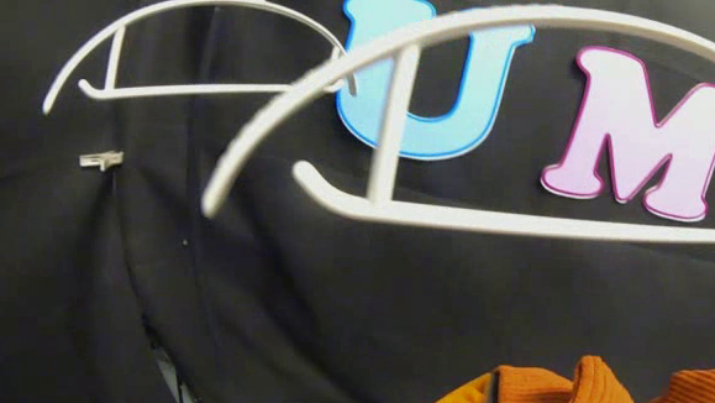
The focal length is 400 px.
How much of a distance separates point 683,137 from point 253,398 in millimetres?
1333

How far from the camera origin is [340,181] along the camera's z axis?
76.1 cm

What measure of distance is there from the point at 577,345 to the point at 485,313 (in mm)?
234

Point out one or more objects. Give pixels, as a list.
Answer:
- bare white hanger (511, 114)

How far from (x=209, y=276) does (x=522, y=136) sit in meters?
0.829

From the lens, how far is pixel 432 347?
82.5cm

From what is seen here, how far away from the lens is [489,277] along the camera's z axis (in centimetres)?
72.3

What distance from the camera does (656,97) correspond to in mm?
508

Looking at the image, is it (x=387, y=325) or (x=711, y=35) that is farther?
(x=387, y=325)

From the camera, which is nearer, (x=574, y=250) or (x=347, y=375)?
(x=574, y=250)

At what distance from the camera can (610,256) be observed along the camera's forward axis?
24.69 inches

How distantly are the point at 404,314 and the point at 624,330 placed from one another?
1.605 feet

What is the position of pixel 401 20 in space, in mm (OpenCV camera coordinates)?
(54, -356, 627)

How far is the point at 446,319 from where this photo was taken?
787mm

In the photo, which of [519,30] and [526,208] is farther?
[526,208]

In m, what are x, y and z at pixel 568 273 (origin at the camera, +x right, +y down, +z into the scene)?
(0.396, 0.165, 0.667)

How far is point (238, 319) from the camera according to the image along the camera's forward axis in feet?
3.160

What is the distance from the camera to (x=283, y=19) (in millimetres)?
693
